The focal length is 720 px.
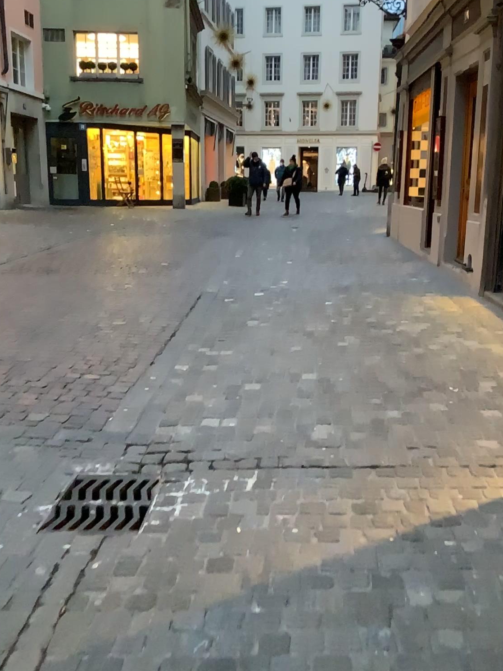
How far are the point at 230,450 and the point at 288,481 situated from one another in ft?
1.43

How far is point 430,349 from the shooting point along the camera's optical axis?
4.92 meters

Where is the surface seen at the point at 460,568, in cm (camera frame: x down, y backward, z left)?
(74, -227, -66)

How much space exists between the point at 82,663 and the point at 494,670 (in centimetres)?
106

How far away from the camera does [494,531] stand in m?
2.49

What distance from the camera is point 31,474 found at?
10.0ft

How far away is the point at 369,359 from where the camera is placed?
4.71 m

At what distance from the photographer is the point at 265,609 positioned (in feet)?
6.88

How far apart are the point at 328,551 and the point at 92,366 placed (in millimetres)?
2579

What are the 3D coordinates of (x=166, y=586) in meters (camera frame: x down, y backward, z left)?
(0.77, -2.24, 0.26)

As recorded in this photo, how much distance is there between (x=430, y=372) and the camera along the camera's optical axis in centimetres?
439

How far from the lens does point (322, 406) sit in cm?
387

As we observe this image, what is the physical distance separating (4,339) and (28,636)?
3.28 m

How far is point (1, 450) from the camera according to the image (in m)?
3.28

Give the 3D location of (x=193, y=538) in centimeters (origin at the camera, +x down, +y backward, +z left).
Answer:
(70, -252, 20)

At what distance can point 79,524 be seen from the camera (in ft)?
8.66

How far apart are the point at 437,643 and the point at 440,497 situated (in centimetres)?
88
